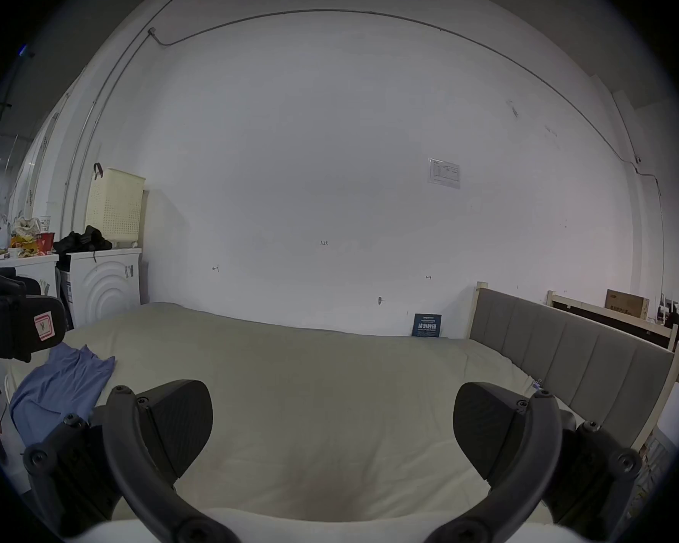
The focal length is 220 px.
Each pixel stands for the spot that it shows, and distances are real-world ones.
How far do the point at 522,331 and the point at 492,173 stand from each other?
1.03 metres

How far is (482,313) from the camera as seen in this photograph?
1.03 m

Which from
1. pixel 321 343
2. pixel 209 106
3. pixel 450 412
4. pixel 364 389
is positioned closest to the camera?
pixel 450 412

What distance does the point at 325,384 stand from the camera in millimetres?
623

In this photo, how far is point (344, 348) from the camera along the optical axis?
0.92 metres

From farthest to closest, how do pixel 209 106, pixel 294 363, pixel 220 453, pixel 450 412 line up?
pixel 209 106, pixel 294 363, pixel 450 412, pixel 220 453

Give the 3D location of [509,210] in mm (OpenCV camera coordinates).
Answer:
(1142, -416, 1139)

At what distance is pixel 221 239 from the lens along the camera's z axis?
1.15m

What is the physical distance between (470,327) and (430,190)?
2.767ft

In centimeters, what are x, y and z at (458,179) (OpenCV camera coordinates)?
(72.5, -56.3, 112.7)

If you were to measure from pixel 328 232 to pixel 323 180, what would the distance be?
11.67 inches

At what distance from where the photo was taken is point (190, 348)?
667mm

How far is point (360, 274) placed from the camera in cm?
117.0

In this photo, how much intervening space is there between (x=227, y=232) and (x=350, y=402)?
3.595ft

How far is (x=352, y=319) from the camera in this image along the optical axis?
1186 millimetres

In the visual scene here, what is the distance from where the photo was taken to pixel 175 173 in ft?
3.64

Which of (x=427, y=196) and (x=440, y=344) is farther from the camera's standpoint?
(x=427, y=196)

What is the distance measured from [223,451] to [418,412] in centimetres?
49.6

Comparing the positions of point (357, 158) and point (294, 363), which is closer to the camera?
point (294, 363)

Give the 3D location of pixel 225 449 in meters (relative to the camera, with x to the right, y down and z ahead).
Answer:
(-0.231, 0.362, 0.301)

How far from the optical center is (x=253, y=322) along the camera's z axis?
109.5 centimetres

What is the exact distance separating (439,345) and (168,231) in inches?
70.26

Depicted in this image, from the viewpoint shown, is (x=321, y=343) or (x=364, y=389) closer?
(x=364, y=389)
